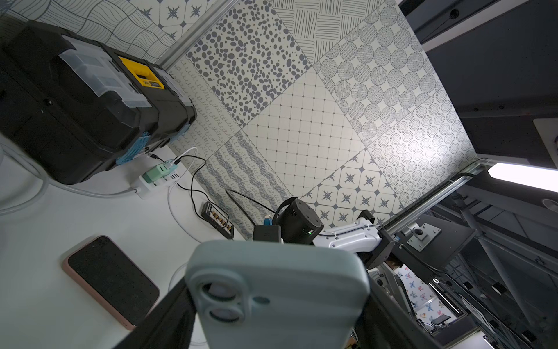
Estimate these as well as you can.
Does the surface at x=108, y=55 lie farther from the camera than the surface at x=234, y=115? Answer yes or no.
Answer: no
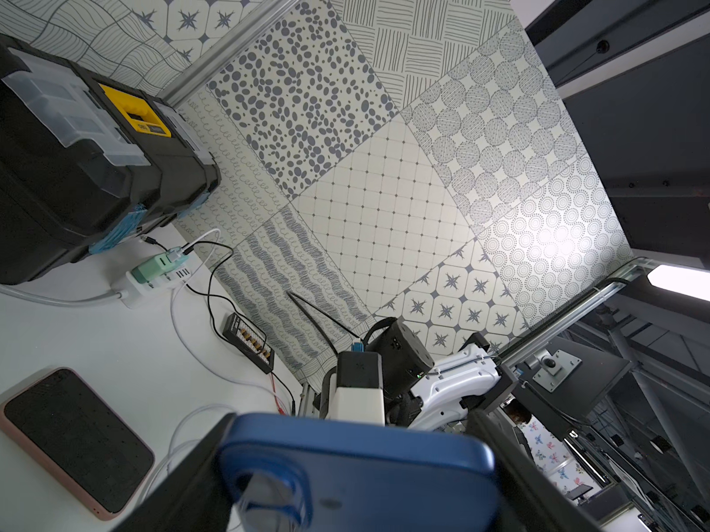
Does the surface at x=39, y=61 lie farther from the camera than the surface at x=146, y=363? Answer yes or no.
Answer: no
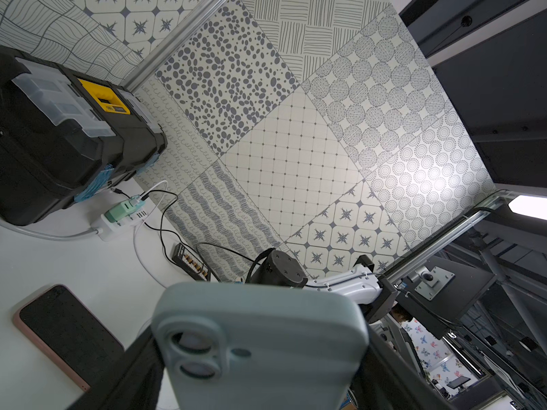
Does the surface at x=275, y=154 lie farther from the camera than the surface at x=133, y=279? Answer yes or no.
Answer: yes
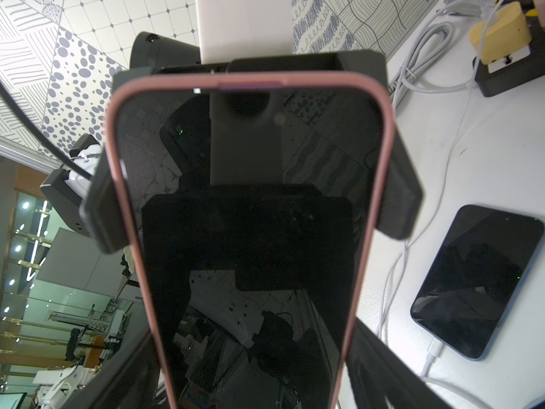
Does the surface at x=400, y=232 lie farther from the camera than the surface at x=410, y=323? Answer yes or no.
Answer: no
